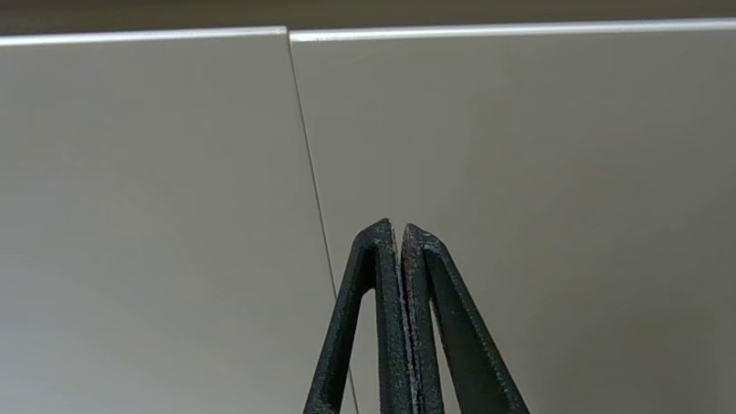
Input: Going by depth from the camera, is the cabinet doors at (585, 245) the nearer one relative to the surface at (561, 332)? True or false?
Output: True
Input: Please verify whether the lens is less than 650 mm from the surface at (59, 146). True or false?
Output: True
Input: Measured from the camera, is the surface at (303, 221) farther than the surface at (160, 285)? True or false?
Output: False
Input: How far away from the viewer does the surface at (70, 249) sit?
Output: 360 mm
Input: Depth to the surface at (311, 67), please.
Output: 259 mm
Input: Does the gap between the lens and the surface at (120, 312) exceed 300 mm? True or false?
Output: True
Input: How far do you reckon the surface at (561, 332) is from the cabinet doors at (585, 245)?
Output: 86 mm
